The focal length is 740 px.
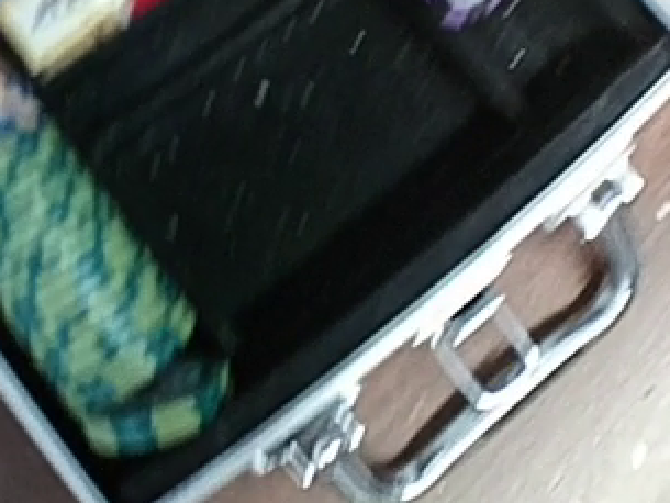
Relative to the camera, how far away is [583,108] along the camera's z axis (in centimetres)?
17.7

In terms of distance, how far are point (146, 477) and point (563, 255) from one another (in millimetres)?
130

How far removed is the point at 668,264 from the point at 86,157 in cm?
17.1

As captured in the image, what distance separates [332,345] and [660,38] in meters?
0.120

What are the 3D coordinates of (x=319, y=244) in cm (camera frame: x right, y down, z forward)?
(-0.4, -0.2, 20.3)

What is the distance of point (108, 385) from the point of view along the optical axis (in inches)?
6.36

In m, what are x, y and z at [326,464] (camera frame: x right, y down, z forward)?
(-0.001, 0.052, 0.177)

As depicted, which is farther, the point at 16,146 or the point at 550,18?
the point at 550,18

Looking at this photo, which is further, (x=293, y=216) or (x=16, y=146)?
(x=293, y=216)

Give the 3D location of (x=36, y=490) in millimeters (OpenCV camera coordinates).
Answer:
(-87, 72, 199)

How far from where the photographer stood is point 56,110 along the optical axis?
0.196 metres

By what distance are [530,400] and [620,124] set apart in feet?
0.261

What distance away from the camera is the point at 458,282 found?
17.3 centimetres

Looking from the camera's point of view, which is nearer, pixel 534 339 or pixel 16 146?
pixel 16 146

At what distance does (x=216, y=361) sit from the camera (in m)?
0.180

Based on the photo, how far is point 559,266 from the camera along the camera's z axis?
0.208 m

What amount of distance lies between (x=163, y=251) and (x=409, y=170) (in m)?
0.071

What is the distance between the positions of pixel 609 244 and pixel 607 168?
0.070 feet

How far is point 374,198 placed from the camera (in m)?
0.205

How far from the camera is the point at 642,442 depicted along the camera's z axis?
20.3cm

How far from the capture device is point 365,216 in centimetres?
20.4
